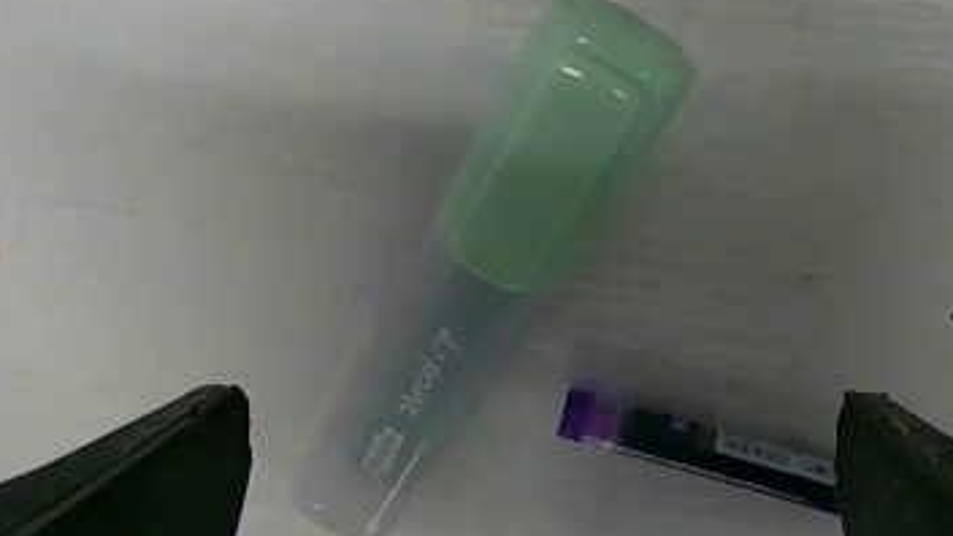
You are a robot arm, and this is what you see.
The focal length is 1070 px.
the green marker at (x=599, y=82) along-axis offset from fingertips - 41 millimeters.
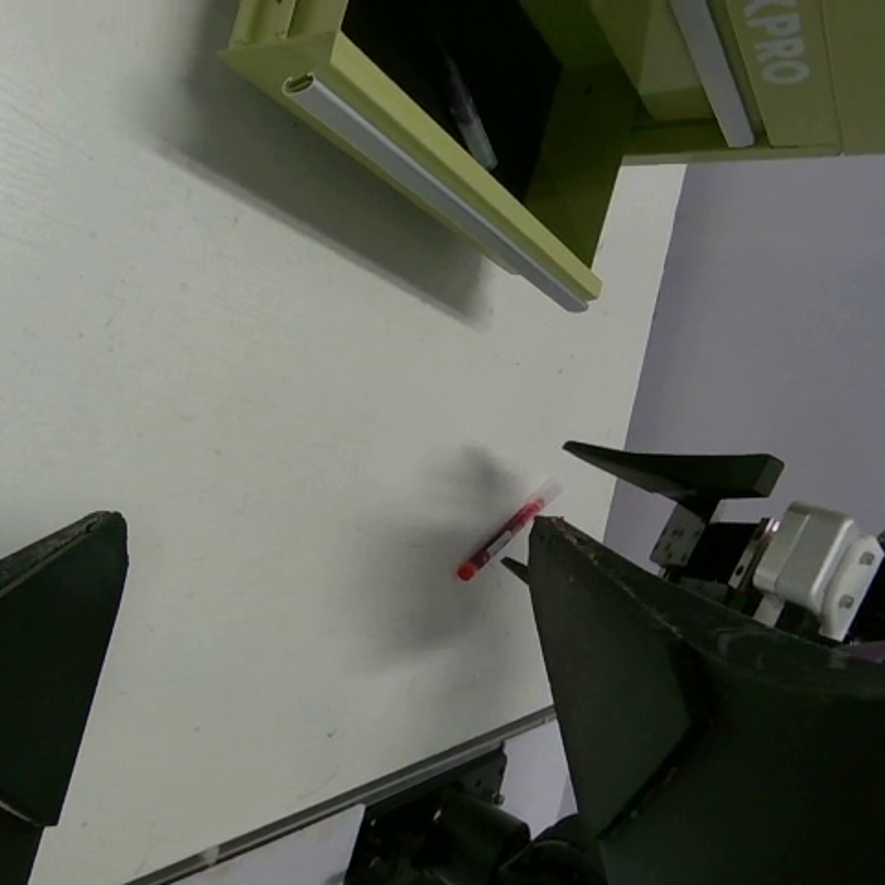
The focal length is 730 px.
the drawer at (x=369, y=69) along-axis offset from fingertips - 154 millimeters.
